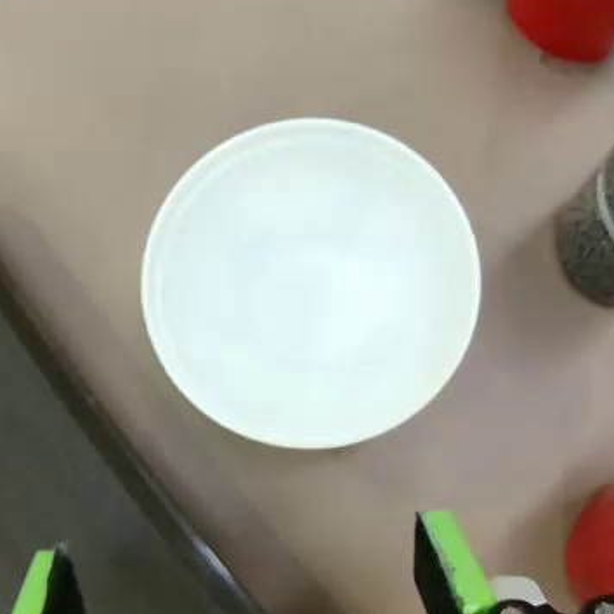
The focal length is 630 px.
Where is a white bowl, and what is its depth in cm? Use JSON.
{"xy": [311, 259], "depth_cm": 20.4}
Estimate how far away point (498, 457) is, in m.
0.222
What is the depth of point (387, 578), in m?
0.219
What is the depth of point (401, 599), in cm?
21.6
